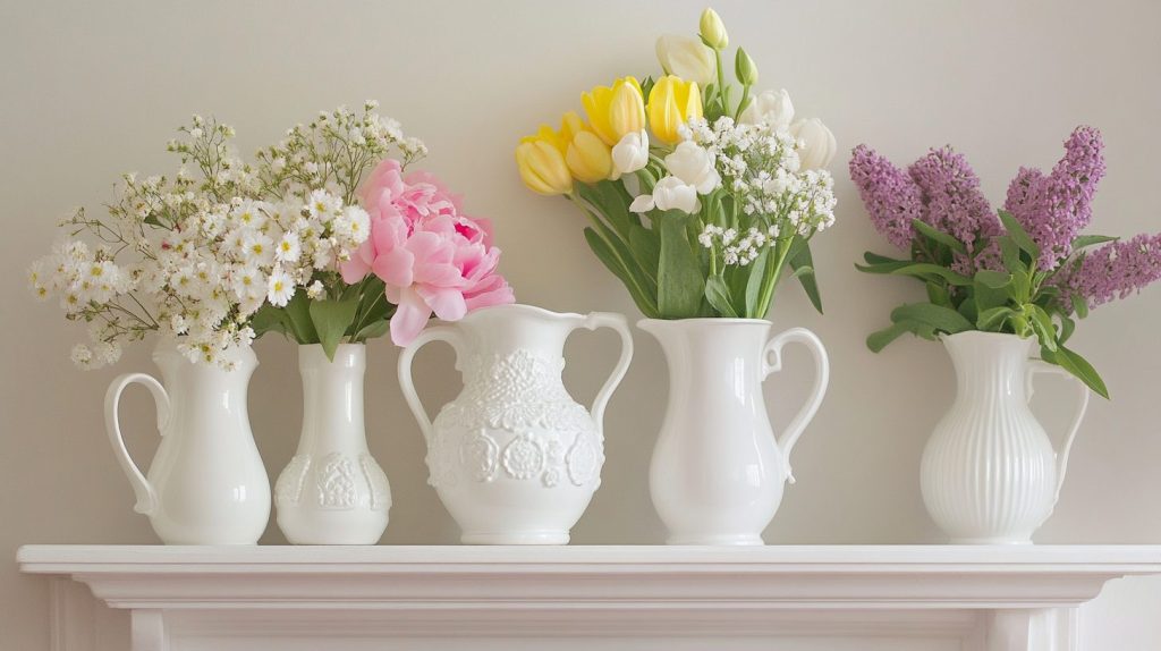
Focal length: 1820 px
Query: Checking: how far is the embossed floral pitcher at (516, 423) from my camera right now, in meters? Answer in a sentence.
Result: From where the picture was taken, the embossed floral pitcher at (516, 423) is about 1.5 meters away.
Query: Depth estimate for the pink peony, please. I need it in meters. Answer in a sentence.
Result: In camera coordinates, the pink peony has a depth of 1.5 meters.
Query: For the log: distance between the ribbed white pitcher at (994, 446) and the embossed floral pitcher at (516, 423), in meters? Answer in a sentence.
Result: distance from the ribbed white pitcher at (994, 446) to the embossed floral pitcher at (516, 423) is roughly 0.4 meters
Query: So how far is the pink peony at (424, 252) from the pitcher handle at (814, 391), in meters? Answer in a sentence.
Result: The pink peony at (424, 252) and the pitcher handle at (814, 391) sit about 0.4 meters from each other.
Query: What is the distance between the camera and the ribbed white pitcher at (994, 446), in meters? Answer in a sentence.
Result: The ribbed white pitcher at (994, 446) lies at roughly 1.5 meters from the camera.
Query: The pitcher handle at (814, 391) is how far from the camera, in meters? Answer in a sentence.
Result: The estimated depth of the pitcher handle at (814, 391) from the camera is 1.5 meters.
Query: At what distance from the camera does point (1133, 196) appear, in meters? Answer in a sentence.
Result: From the viewpoint of this photo, point (1133, 196) is 1.7 meters away.
